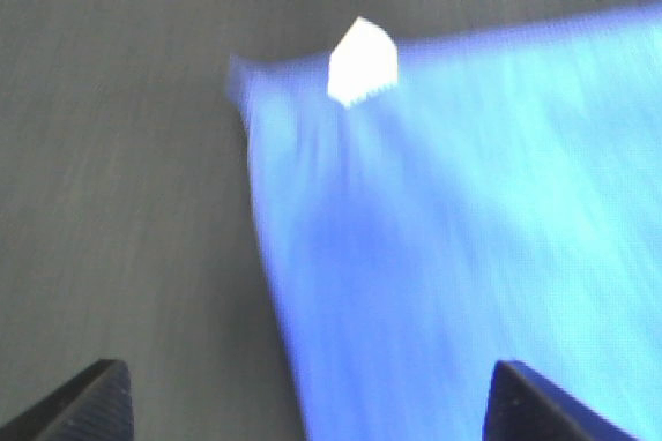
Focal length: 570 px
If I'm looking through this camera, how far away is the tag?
27.5 cm
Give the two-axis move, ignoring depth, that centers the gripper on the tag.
right by 2.6 cm; up by 6.1 cm
